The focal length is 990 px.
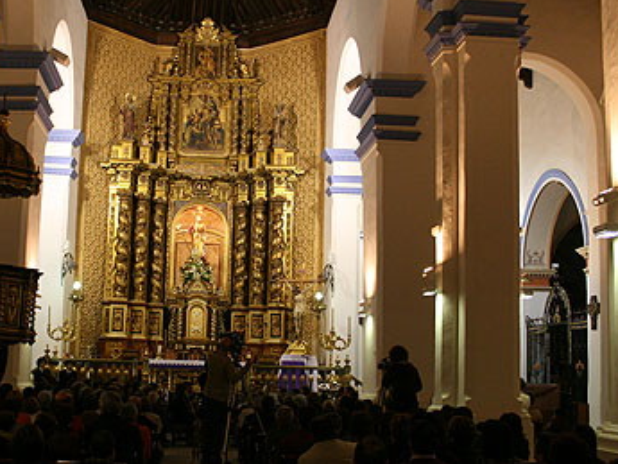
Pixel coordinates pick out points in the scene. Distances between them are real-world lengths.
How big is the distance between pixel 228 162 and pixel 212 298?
3.07 meters

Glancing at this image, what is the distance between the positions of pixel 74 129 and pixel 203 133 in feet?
14.3

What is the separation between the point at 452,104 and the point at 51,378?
22.1 feet

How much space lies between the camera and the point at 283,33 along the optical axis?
72.4 ft

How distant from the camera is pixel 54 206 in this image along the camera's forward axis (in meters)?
17.8

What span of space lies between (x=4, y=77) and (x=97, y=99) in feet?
29.0

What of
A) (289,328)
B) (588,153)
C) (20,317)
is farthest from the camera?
(289,328)

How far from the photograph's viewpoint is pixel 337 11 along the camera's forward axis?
19122mm

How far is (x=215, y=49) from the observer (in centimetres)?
2190

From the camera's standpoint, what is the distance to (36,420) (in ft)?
20.4

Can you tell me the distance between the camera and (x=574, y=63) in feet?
49.6

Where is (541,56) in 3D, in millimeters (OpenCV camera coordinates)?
(3408, -2586, 14980)

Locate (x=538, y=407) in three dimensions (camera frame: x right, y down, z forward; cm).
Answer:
(284, 219, 1262)

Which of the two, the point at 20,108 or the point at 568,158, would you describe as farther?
the point at 568,158

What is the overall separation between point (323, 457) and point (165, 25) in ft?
57.6

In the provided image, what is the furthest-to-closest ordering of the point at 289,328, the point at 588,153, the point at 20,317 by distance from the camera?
the point at 289,328, the point at 588,153, the point at 20,317

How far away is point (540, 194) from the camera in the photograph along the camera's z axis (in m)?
18.6

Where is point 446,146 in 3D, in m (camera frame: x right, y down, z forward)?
(1.36, -0.85, 9.98)

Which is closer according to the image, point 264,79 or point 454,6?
point 454,6

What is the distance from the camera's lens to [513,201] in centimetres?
939

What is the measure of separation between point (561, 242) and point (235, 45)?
321 inches

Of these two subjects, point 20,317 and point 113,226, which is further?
point 113,226

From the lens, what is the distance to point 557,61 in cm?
1506
